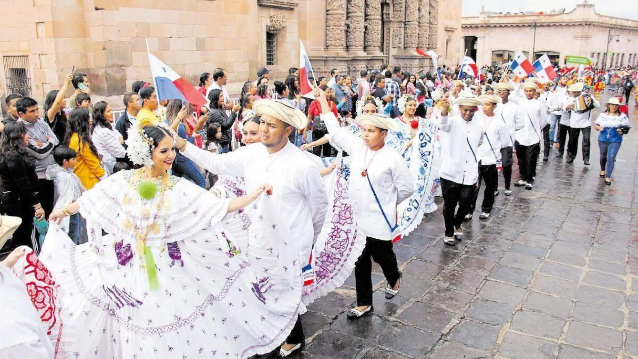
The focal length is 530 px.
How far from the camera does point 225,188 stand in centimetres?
475

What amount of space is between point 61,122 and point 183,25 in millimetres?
6849

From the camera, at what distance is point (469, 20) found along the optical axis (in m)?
64.6

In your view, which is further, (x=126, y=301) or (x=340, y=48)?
(x=340, y=48)

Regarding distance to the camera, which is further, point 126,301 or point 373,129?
point 373,129

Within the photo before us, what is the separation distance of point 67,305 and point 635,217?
8465 millimetres

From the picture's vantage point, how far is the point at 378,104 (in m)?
6.65

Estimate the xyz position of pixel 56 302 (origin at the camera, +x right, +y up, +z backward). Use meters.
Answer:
(-1.58, -0.74, -3.19)

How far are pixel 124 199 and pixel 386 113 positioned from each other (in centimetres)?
798

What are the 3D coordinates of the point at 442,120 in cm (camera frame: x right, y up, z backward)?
(153, 73, -659)

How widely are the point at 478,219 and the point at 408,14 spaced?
19.9 meters

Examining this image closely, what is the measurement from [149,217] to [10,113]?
160 inches

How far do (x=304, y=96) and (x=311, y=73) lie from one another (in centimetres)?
37

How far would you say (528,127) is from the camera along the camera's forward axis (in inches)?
400

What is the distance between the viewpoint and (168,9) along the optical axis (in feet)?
42.0

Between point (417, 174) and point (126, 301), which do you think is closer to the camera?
point (126, 301)

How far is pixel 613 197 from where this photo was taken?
9781 mm

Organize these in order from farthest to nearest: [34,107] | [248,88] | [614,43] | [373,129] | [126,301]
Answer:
[614,43]
[248,88]
[34,107]
[373,129]
[126,301]

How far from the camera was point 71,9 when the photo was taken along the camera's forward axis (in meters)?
11.0

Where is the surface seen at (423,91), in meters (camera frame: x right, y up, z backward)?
(3.11, 2.63, -15.81)

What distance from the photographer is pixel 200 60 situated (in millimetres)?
13953

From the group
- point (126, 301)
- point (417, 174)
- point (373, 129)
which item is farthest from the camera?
point (417, 174)

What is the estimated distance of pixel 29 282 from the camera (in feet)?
9.88
